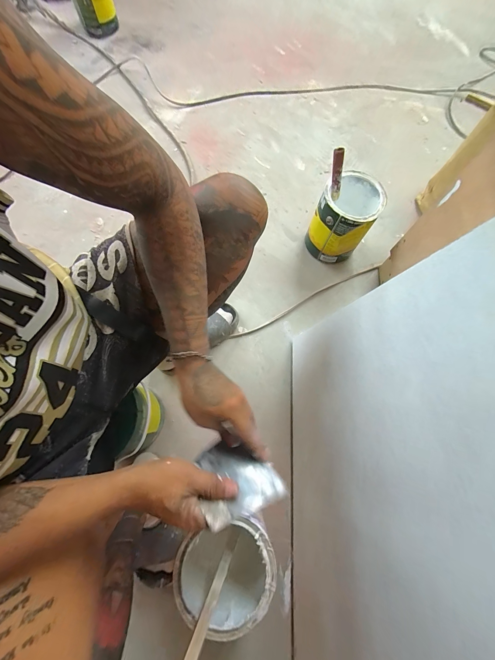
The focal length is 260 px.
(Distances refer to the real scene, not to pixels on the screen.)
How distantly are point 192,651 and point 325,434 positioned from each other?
0.374 meters

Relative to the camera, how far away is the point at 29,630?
26.4cm

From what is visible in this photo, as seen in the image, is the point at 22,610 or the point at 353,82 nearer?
the point at 22,610

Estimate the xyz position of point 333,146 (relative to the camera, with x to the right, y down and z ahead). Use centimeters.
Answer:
(33.0, -70.7, 101.0)

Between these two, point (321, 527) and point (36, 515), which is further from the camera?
point (321, 527)

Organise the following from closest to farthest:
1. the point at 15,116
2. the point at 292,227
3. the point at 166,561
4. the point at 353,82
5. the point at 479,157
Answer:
the point at 15,116
the point at 479,157
the point at 166,561
the point at 292,227
the point at 353,82

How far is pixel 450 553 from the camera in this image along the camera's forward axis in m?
0.290

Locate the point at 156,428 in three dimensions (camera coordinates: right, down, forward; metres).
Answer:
(-0.214, 0.233, 0.620)

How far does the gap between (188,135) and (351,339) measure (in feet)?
3.581

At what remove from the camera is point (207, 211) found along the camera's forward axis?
0.375m

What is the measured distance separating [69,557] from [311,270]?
0.825 meters

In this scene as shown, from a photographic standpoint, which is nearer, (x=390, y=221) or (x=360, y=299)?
(x=360, y=299)

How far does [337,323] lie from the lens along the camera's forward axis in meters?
0.545

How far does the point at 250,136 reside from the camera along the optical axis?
3.396ft

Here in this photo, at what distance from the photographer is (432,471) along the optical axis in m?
0.311

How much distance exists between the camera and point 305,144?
104.9 cm

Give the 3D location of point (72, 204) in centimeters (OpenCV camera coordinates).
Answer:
(-61.2, -43.8, 92.0)

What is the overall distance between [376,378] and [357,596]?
363mm

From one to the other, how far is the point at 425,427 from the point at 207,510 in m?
0.284

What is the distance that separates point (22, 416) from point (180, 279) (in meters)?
0.213

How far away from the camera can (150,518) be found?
532 millimetres

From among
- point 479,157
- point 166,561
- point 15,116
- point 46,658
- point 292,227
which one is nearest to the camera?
point 15,116

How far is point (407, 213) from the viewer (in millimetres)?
921
